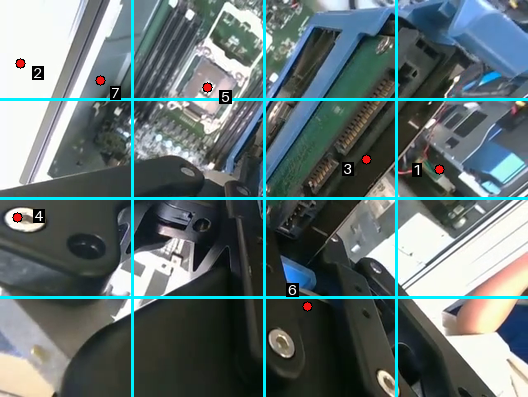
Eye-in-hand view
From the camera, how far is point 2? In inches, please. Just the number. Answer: 12.6
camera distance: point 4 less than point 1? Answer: yes
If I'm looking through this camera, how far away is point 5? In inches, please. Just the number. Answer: 16.5
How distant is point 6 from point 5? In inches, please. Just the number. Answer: 14.9
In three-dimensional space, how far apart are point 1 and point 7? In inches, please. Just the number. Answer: 15.8
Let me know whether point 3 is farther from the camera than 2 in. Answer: yes
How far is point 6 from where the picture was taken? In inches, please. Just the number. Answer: 3.6
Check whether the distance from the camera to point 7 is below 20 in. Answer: yes
